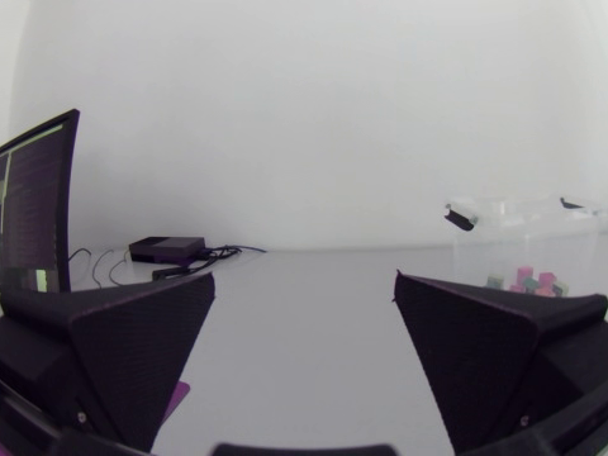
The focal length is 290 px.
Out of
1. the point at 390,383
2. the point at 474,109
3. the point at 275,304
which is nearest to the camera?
the point at 390,383

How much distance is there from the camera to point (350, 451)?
0.679 ft

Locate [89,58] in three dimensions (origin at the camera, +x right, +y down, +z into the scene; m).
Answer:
(-0.958, -0.724, 0.836)

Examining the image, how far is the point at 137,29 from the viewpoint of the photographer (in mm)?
767

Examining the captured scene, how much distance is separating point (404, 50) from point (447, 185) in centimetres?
39.4

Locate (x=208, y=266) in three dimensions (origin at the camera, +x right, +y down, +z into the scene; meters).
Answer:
(-0.260, 0.108, 0.750)

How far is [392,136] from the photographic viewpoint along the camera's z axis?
710 millimetres

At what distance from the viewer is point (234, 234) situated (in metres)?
0.871

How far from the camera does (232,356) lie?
1.219ft

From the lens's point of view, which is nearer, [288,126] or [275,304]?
[275,304]

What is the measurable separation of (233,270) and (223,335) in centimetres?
30.0

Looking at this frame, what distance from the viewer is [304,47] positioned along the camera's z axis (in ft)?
2.279

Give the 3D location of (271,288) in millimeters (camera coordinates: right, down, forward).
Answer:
(-69, 129, 604)

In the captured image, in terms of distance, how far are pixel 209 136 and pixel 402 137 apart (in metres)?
0.563

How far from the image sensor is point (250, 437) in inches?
9.06

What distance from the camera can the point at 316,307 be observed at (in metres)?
0.508

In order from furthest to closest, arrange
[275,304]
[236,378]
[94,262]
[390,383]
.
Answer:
[94,262] > [275,304] > [236,378] > [390,383]

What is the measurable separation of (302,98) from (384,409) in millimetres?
736

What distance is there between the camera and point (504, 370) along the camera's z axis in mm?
47

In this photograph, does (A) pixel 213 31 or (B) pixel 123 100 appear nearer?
(A) pixel 213 31

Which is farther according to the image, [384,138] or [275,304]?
[384,138]

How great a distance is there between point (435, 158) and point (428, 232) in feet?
0.668

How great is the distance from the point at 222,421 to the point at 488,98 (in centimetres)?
90.4
